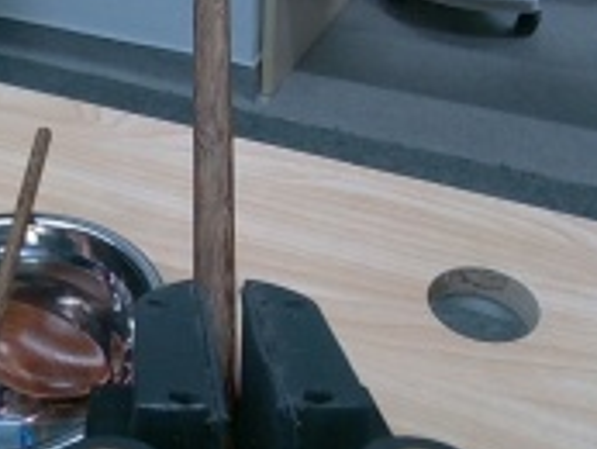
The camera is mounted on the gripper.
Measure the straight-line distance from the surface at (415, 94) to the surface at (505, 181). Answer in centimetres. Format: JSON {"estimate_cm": 32.8}
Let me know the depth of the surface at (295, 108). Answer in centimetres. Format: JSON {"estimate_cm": 164.1}
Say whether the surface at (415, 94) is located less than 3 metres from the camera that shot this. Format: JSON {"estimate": true}
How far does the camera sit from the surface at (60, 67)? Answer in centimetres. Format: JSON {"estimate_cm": 173.9}
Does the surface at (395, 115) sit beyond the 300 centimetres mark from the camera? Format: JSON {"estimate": false}
